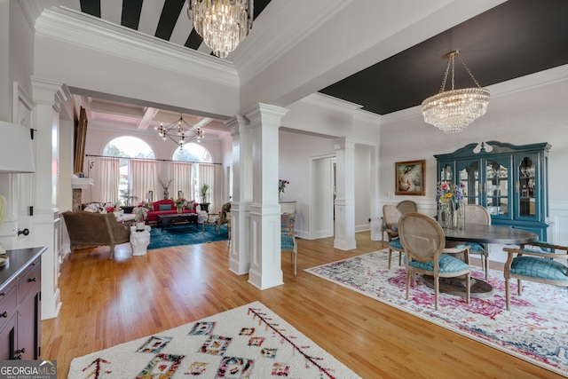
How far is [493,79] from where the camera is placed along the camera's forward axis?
155 inches

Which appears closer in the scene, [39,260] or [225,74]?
[39,260]

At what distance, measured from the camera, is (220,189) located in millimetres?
11367

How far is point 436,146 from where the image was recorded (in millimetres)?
5035

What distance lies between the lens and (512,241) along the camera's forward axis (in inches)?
95.7

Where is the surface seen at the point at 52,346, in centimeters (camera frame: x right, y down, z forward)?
(-188, 128, 196)

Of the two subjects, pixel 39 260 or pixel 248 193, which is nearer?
pixel 39 260

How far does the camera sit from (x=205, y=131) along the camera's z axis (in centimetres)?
1049

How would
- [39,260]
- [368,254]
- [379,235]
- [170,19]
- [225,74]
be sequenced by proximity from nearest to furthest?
1. [39,260]
2. [170,19]
3. [225,74]
4. [368,254]
5. [379,235]

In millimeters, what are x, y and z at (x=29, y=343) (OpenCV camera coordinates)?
(-1550, 936, 1469)

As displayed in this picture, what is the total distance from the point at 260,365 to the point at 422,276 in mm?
2638

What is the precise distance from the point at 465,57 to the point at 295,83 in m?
2.46

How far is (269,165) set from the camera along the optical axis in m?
3.26

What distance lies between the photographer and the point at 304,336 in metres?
2.10

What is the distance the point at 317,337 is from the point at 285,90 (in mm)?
2556

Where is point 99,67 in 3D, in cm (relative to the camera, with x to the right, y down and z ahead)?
(-205, -135, 268)

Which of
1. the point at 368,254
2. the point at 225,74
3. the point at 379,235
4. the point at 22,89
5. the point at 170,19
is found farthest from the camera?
the point at 379,235

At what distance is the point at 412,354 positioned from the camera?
6.19 ft

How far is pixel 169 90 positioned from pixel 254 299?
279 centimetres

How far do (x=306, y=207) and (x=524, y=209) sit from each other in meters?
4.15

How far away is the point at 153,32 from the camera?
8.93ft

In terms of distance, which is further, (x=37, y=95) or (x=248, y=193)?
(x=248, y=193)

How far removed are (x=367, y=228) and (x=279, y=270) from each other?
5.16 metres
